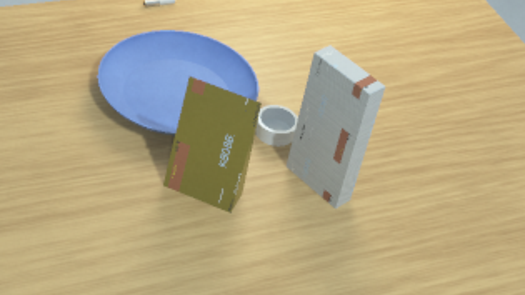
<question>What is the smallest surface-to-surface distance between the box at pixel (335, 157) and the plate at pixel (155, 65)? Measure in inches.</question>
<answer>2.9</answer>
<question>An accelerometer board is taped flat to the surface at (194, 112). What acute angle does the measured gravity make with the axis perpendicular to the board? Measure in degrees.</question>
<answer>76</answer>
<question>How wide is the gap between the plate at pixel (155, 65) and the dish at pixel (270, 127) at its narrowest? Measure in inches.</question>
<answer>0.3</answer>
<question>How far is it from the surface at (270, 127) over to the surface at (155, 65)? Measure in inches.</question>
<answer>6.9</answer>
